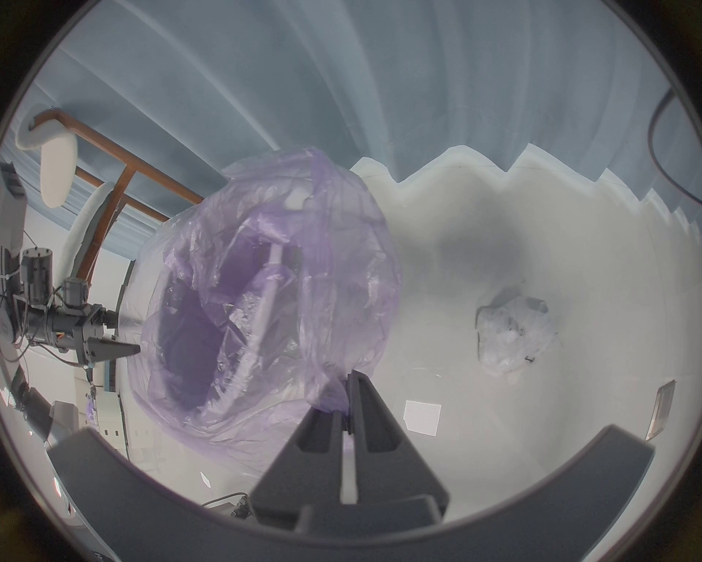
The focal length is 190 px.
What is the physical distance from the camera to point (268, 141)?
0.27 meters

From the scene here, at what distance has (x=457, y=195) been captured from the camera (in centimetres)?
31.9

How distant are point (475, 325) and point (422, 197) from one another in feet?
0.85

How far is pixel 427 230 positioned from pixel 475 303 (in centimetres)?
15.2

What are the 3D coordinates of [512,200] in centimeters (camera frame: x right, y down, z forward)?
(30.6, -15.2, 27.0)

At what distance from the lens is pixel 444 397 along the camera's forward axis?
227 mm

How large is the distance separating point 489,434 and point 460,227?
1.090ft

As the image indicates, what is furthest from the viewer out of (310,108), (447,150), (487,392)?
(447,150)

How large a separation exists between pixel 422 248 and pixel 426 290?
7.6 cm

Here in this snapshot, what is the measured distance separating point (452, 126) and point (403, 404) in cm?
49.6

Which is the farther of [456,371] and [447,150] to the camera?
[447,150]

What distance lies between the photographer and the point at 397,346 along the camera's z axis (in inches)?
11.21

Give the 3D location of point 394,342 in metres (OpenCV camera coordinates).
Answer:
(0.072, 0.097, 0.289)

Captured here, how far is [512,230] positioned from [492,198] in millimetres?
75

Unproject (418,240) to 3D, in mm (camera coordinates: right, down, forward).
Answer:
(126, -74, 327)

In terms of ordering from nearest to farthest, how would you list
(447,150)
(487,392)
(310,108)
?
(487,392) < (310,108) < (447,150)

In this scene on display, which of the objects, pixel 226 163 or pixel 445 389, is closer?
pixel 445 389

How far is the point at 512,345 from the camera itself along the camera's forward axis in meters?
0.18

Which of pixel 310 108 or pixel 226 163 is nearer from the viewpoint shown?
pixel 310 108

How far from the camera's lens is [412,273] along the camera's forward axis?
31.4 centimetres

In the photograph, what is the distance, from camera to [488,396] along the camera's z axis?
0.20 meters

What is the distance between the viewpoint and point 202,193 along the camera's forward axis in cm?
44.9

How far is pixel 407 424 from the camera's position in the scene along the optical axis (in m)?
0.23
